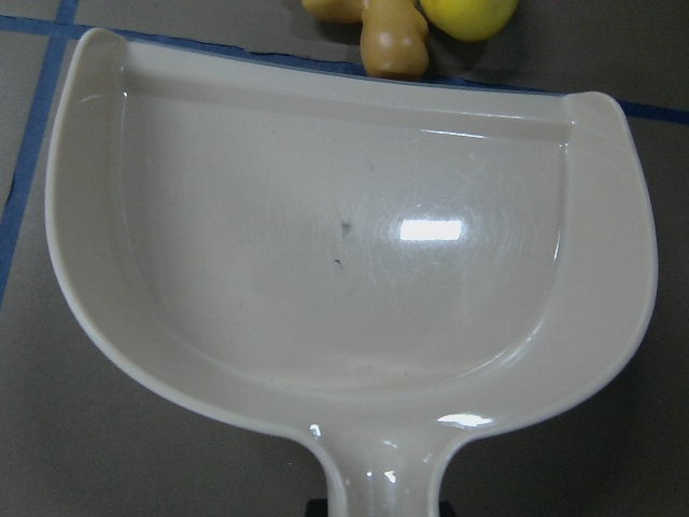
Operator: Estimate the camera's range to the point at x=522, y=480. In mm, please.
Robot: Around 246 mm.
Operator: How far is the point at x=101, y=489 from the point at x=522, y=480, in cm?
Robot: That's roughly 19.8 cm.
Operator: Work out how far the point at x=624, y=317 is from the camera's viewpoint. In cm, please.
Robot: Around 19.6 cm.
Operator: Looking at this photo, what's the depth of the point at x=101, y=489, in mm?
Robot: The point at x=101, y=489 sits about 224 mm away.
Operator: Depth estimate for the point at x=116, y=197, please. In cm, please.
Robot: About 21.5 cm from the camera.
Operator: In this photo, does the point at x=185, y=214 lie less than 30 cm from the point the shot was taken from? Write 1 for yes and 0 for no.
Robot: 1
